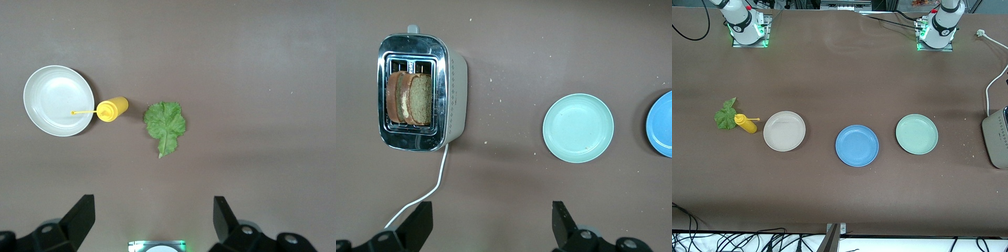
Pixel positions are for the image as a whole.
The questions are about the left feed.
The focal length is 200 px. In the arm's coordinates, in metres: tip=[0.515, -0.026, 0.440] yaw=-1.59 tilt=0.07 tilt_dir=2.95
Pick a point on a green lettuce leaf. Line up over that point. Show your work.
Green lettuce leaf: at (165, 122)
Spot straight below the gripper: (165, 119)
Error right in the picture: about -0.001 m
Error up in the picture: about -0.006 m
Picture right, in the arm's axes = (cos(yaw), sin(yaw)) = (cos(-1.59), sin(-1.59)) = (-0.019, -1.000)
Picture up, in the arm's axes = (-sin(yaw), cos(yaw)) = (1.000, -0.019)
Move = error right * picture right + error up * picture up = -0.001 * (-0.019, -1.000) + (-0.006) * (1.000, -0.019) = (-0.006, 0.001) m
New position = tip + move = (0.515, -0.026) + (-0.006, 0.001) = (0.509, -0.025) m
Length of the move = sqrt((-0.006)^2 + 0.001^2) = 0.006 m
Lined up before the move (within 0.02 m)? 0.006 < 0.02, so yes
